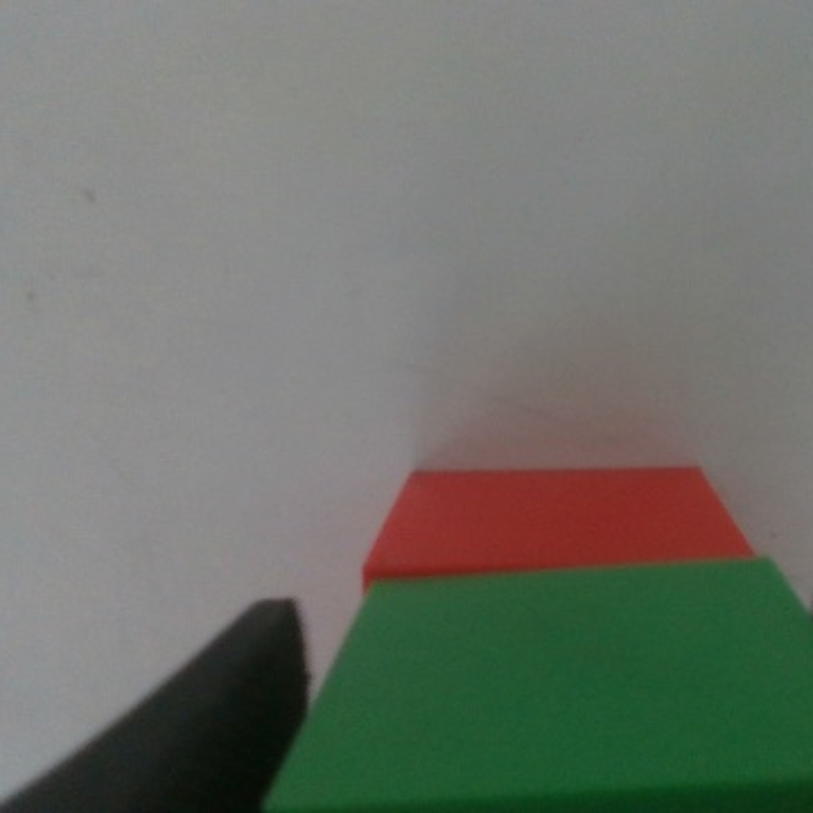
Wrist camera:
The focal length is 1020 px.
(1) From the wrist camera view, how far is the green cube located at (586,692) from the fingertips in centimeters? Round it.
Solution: 3 centimeters
